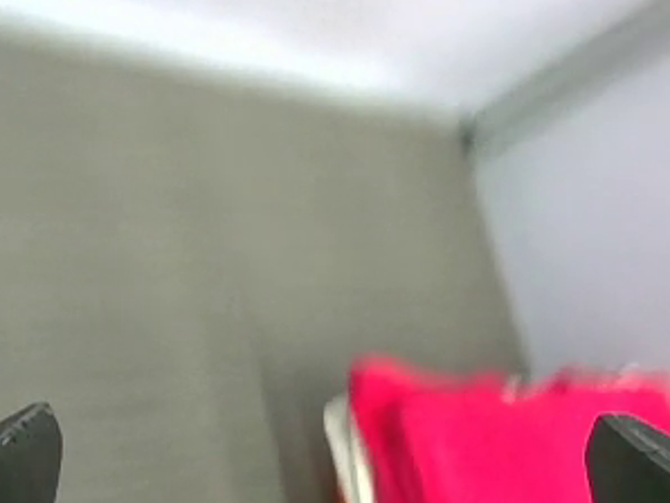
**Question:** Taking depth into account, what's the distance between the spot at pixel (394, 126) and the spot at pixel (21, 445)? I need it in m. Roughly is fine.
**Answer:** 0.53

**Question:** Please report the distance between the lens and the spot at pixel (421, 144). I need it in m. Roughly is fine.
**Answer:** 0.65

**Question:** Of the spot at pixel (394, 126) and the spot at pixel (21, 445), which lies nearer to the camera?
**Answer:** spot at pixel (21, 445)

**Question:** How distant is the spot at pixel (198, 189) from the spot at pixel (266, 353)? I need it in m. Roughly is fine.
**Answer:** 0.10

**Question:** Is the spot at pixel (115, 302) out past 0.2 m from the camera? True or false?
**Answer:** true

